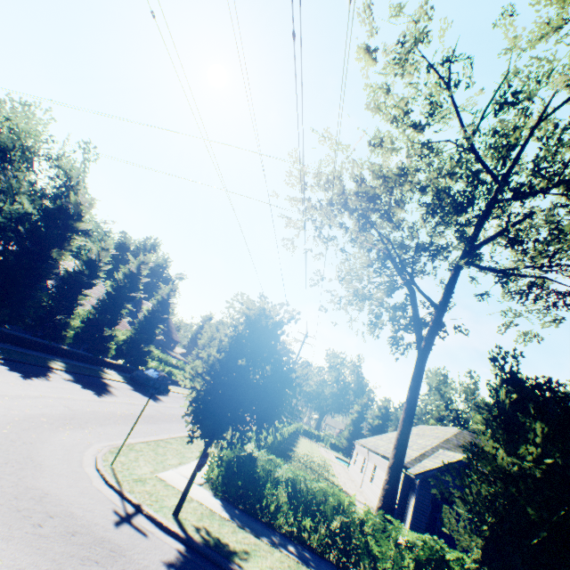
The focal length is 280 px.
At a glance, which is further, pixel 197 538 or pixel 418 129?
pixel 418 129

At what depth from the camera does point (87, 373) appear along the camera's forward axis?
1948 centimetres

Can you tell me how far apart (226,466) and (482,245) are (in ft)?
48.9

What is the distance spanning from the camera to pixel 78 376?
18062 millimetres

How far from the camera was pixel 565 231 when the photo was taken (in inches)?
543

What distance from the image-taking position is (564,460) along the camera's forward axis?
21.6 ft

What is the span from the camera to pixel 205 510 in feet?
27.0

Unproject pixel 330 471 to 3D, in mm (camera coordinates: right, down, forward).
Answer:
(4501, 18311, 27969)

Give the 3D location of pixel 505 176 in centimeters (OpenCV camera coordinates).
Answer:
(964, -473, 1247)

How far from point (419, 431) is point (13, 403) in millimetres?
30884

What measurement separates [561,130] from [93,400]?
914 inches

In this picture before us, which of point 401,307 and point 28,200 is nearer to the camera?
point 401,307

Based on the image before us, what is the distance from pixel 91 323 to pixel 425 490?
27407 mm

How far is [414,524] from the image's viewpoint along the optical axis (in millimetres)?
15953

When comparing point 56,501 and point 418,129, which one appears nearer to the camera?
point 56,501

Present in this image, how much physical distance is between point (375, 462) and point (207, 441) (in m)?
22.7

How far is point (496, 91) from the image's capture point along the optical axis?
1106 cm

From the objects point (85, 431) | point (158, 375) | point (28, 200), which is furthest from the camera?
point (158, 375)

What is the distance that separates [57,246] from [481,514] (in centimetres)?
2508

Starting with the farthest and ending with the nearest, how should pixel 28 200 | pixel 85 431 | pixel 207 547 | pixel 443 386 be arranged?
1. pixel 443 386
2. pixel 28 200
3. pixel 85 431
4. pixel 207 547

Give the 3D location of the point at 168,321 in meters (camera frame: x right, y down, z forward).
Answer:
(-30.53, 9.71, 74.88)

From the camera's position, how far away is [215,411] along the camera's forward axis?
7.47 m

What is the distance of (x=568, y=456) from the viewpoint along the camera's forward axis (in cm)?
588
